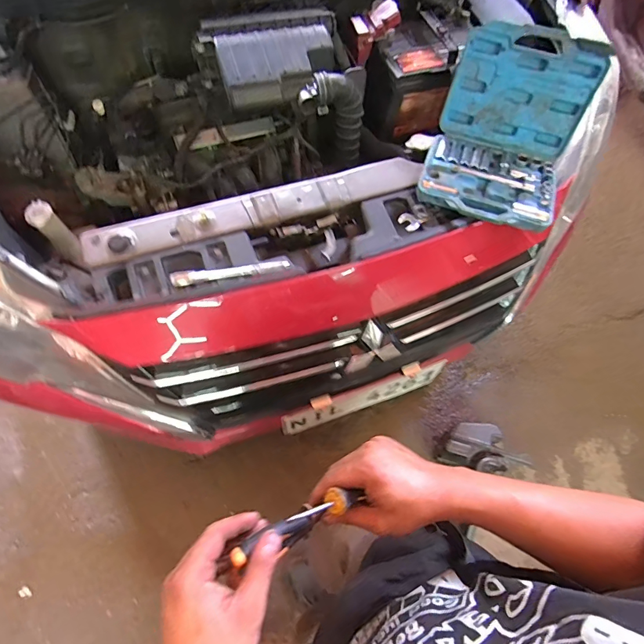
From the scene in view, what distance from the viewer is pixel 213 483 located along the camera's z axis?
1.27m

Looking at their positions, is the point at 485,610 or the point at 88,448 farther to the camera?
the point at 88,448

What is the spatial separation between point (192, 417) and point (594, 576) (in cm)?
64.0

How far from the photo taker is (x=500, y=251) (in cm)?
161.0

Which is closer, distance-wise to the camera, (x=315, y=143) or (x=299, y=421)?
(x=299, y=421)

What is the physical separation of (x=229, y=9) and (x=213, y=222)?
0.69 meters

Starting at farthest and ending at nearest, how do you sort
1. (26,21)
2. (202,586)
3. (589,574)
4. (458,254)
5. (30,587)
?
(458,254) > (30,587) > (26,21) > (589,574) > (202,586)

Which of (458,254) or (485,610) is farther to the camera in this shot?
(458,254)

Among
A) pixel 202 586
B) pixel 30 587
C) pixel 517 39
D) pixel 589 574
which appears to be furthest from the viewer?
pixel 30 587

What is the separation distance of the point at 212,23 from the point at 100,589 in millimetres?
1397

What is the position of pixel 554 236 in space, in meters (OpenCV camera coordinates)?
(0.523, -0.193, 0.921)

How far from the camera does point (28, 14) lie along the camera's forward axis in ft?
2.73

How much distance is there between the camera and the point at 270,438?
132.8cm

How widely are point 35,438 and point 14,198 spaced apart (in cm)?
76.5

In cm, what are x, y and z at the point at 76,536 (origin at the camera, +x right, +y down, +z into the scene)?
(-70.7, 61.9, 117.7)

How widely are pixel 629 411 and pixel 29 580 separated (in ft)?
6.57

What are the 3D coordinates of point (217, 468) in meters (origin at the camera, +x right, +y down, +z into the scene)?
(-0.328, 0.459, 1.282)

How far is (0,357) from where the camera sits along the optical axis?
2.361 ft

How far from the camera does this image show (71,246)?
78.0 centimetres

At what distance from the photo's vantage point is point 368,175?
2.639 feet

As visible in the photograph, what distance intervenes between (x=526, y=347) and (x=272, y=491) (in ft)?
3.37

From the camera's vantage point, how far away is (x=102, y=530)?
117.9 cm

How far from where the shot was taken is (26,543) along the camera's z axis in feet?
3.85
